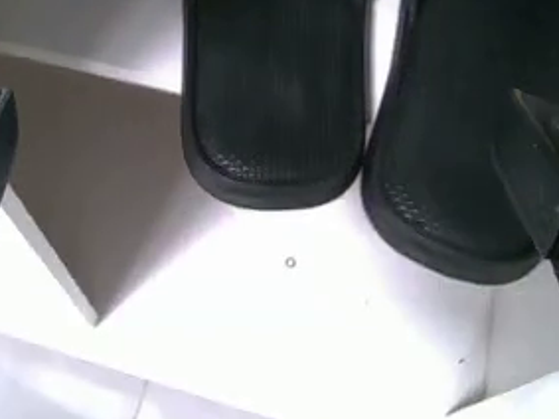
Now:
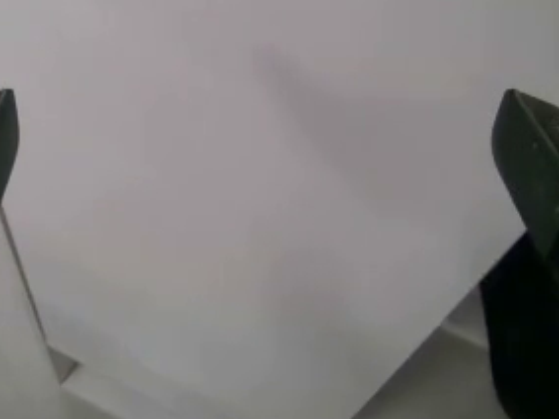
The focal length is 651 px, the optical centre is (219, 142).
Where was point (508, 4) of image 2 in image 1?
out of view
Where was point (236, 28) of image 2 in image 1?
out of view
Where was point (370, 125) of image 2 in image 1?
out of view
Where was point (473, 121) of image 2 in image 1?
out of view
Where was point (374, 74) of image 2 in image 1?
out of view
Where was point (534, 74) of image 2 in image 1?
out of view
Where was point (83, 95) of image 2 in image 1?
out of view
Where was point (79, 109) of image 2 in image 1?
out of view
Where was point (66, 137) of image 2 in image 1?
out of view
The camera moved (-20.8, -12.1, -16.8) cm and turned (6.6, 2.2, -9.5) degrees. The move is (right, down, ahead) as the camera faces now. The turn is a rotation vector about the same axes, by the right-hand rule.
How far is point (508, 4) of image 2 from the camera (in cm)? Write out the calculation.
Same point in image 1: out of view, so can't triangulate
Estimated depth: about 19.7 cm
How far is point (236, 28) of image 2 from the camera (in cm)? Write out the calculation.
Same point in image 1: out of view, so can't triangulate
Estimated depth: about 24.8 cm
